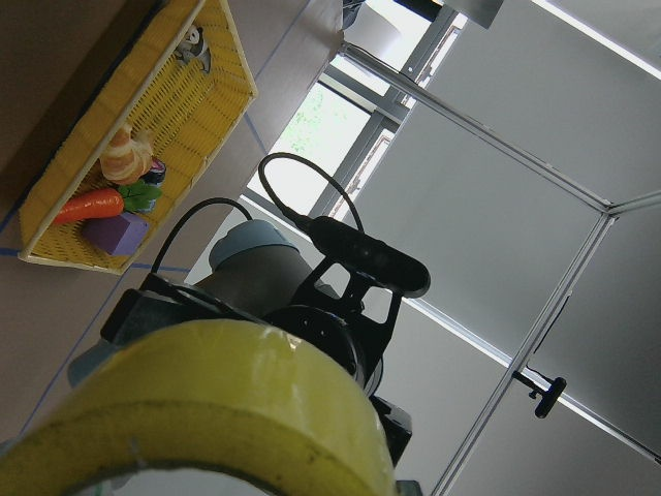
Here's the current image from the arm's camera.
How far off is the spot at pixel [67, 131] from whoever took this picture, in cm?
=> about 57.4 cm
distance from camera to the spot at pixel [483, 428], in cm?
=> about 129.8 cm
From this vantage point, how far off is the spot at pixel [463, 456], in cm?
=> about 130.5 cm
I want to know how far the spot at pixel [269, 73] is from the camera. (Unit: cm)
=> about 103.5 cm
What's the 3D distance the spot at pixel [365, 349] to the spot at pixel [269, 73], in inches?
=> about 33.7 in
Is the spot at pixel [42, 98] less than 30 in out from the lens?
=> yes
